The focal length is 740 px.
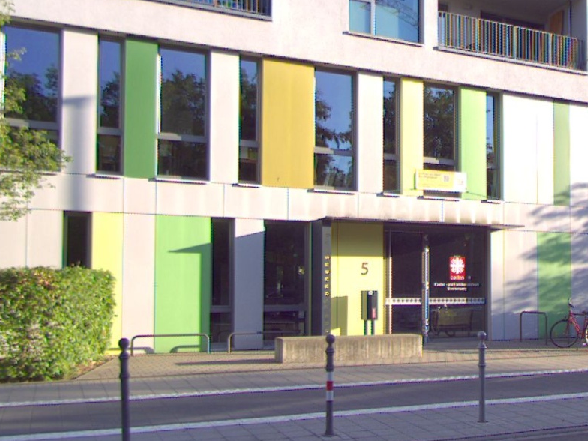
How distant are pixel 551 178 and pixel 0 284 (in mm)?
14457

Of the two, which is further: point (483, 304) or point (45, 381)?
point (483, 304)

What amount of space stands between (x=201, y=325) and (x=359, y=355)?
426 centimetres

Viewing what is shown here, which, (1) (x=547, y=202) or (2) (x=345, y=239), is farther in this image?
(1) (x=547, y=202)

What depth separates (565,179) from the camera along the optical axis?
20.6 meters

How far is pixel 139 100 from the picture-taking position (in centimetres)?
1730

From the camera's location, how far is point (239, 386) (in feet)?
35.3

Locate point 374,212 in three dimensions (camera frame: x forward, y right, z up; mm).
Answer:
(18716, 2054, 201)

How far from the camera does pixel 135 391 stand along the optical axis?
420 inches

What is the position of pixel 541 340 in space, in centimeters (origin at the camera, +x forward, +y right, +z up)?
(1752, 612, -286)

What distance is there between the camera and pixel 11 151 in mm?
13380

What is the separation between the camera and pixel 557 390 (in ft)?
32.9

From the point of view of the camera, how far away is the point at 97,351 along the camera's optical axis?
52.8ft

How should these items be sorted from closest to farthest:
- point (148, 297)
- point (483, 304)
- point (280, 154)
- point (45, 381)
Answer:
point (45, 381) < point (148, 297) < point (280, 154) < point (483, 304)

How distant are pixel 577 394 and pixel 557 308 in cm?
1098

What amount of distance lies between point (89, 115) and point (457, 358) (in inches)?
363

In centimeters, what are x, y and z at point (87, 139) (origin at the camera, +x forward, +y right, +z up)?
(1691, -422, 163)

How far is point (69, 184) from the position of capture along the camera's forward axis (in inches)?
659

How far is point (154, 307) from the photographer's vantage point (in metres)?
17.0

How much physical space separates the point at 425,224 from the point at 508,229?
249 cm

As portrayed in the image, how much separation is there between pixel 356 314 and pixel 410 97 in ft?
18.4

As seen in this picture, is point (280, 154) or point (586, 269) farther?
point (586, 269)

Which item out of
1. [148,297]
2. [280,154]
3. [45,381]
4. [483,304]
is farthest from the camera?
[483,304]
